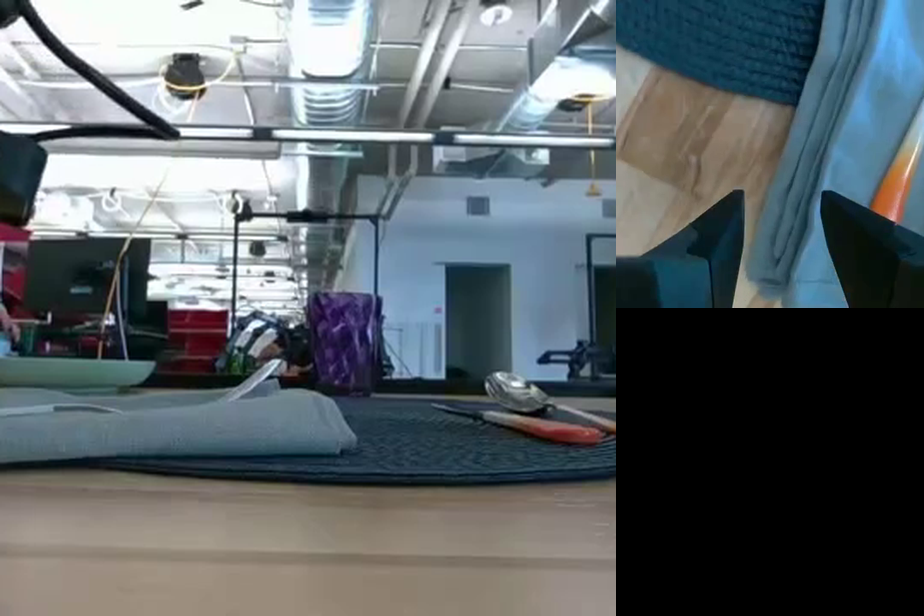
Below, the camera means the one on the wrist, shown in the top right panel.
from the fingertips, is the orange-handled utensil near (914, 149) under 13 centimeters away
Yes.
